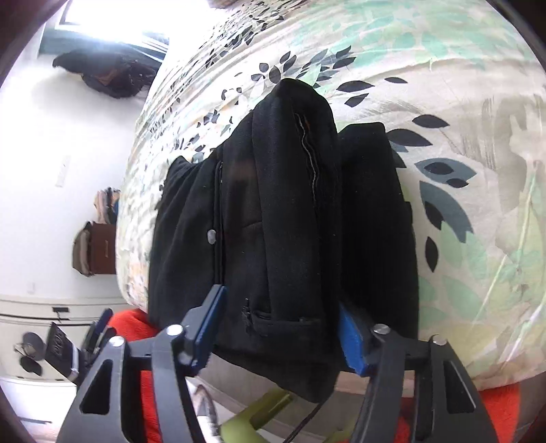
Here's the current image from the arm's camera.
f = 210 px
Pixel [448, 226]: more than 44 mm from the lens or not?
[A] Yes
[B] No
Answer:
[A]
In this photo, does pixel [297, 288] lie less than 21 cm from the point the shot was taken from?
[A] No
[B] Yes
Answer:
[B]
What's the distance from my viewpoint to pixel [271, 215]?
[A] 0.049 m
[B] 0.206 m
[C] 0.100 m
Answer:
[C]
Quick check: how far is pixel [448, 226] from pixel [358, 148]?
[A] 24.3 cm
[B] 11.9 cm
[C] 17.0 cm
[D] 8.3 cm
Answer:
[D]
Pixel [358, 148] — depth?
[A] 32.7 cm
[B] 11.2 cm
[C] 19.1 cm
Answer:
[B]
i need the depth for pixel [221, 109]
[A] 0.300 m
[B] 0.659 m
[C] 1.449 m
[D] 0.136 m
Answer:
[A]
